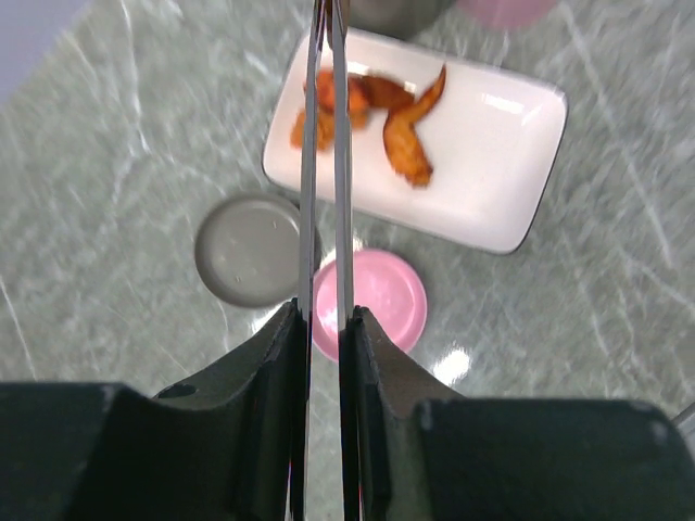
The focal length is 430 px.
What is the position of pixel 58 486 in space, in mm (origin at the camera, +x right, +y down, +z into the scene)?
(-21, 17, 31)

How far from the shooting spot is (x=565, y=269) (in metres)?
0.394

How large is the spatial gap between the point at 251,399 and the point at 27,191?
51.6 cm

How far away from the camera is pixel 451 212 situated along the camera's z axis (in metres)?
0.392

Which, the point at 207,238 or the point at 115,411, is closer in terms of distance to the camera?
the point at 115,411

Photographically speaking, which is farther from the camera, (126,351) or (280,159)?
(126,351)

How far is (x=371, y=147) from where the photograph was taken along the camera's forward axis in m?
0.402

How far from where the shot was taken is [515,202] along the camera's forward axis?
1.256ft

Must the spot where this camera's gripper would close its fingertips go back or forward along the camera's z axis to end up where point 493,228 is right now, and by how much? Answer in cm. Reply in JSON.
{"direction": "forward", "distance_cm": 23.4}

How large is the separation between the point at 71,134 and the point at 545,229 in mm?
496

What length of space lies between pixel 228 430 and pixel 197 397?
0.011 metres

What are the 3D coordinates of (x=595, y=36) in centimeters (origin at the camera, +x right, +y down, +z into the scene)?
(23.0, -20.9, 38.7)

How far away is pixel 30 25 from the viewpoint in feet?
1.396

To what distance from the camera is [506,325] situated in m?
0.402

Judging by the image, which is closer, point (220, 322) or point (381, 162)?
point (381, 162)

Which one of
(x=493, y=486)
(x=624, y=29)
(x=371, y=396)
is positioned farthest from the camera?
(x=624, y=29)

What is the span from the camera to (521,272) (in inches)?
15.72

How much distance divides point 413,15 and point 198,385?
38.8cm

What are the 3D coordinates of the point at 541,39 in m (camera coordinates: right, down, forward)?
(0.182, -0.209, 0.393)

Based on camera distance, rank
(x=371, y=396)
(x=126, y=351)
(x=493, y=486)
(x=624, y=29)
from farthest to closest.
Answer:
(x=126, y=351) > (x=624, y=29) > (x=371, y=396) > (x=493, y=486)

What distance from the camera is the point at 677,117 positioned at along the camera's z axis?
14.97 inches

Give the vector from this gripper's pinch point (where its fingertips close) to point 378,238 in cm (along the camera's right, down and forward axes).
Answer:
(3.7, -4.2, 26.5)

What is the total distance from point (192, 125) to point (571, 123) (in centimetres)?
37.0

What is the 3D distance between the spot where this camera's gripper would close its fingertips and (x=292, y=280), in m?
0.272

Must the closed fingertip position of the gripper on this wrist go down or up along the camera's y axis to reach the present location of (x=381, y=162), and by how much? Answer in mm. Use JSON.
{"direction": "up", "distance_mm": 113}

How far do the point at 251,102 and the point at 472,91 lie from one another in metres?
0.215

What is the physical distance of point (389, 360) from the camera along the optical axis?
3.71 inches
